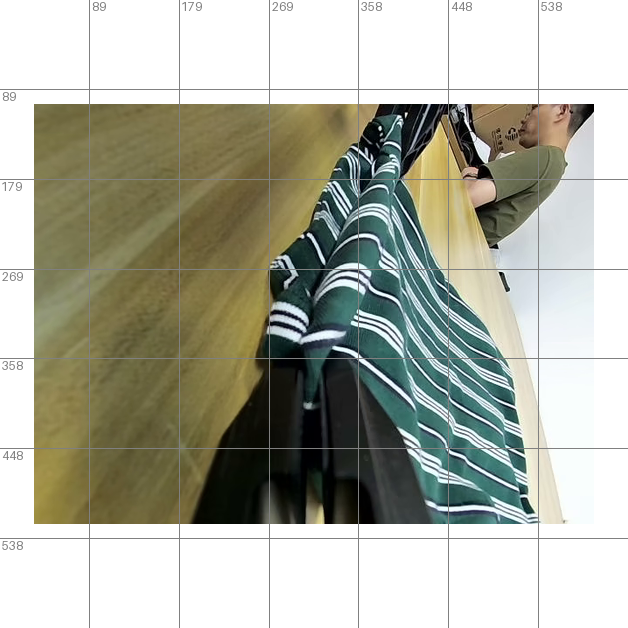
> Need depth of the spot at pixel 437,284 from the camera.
It's about 25.5 centimeters away.
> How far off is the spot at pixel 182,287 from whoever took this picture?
The depth is 8.0 centimeters.
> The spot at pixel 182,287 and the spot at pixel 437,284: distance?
They're about 23.8 centimeters apart.
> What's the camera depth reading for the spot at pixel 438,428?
16.0 centimeters or so.
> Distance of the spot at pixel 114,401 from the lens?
Its depth is about 6.1 centimeters.
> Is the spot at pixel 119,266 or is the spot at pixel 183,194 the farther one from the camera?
I think the spot at pixel 183,194.
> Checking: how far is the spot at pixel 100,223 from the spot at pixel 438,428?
The distance is about 18.1 centimeters.
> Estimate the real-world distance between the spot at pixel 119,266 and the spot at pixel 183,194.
It comes to 3.6 centimeters.
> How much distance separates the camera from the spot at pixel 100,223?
It's about 6.8 centimeters away.
